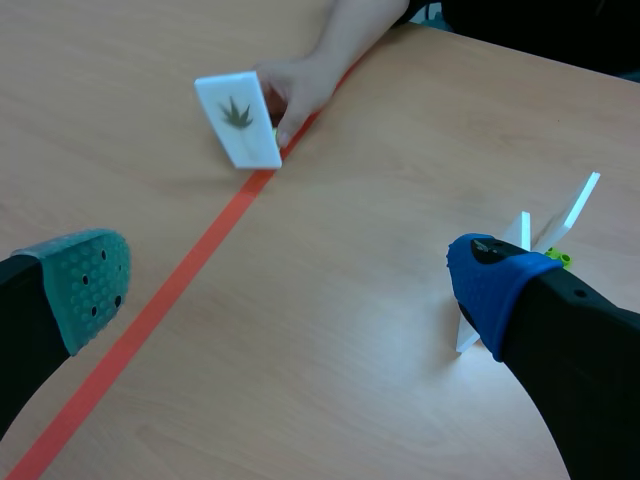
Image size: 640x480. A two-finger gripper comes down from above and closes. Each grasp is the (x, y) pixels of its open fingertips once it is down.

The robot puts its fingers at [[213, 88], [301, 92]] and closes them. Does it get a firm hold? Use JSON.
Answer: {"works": false, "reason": "slips"}

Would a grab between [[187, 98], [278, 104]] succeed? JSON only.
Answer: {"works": true}

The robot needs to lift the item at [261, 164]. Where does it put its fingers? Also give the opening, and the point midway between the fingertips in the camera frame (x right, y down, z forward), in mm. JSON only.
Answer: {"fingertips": [[186, 104], [277, 106]], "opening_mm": 82, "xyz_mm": [-85, -119, 351]}

